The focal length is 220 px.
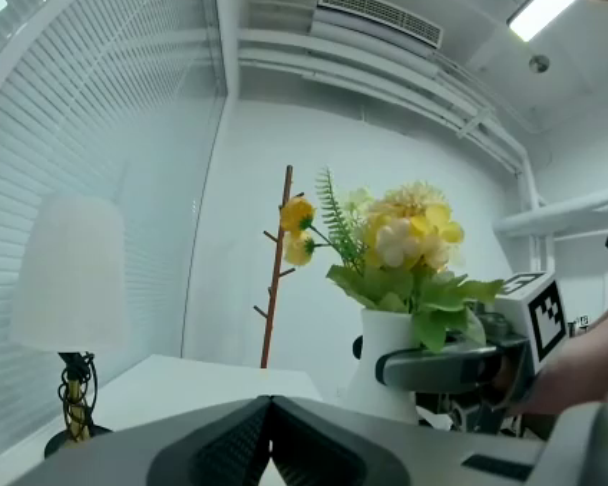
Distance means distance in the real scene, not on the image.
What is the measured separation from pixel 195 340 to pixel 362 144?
6.699 feet

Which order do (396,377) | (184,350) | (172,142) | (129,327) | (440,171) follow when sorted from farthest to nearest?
(440,171), (184,350), (172,142), (129,327), (396,377)

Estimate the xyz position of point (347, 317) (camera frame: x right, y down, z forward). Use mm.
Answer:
(331, 534, 1522)

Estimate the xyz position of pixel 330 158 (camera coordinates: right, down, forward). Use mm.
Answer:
(219, -679, 1753)

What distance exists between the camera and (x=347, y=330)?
1504 millimetres

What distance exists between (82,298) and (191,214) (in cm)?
100.4

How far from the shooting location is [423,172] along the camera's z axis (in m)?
1.982

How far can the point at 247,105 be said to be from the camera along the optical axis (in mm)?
1698

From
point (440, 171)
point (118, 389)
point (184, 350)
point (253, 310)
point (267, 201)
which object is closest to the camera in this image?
point (118, 389)

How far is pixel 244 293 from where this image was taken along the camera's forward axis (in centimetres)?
138.4

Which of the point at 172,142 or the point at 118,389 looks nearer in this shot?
the point at 118,389

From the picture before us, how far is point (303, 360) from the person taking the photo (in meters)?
1.385

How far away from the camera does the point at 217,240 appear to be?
1413mm

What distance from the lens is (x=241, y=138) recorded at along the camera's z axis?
161.7 cm

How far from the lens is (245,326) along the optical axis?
1.341 m

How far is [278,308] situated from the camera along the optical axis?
1416 millimetres

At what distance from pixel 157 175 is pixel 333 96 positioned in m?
1.850

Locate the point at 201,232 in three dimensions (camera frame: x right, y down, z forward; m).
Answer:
(-0.591, -0.075, 1.182)

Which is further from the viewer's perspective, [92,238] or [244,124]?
[244,124]

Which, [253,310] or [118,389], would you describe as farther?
[253,310]

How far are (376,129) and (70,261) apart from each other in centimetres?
227.3

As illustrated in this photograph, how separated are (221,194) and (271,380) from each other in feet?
4.201

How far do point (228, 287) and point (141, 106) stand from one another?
44.51 inches
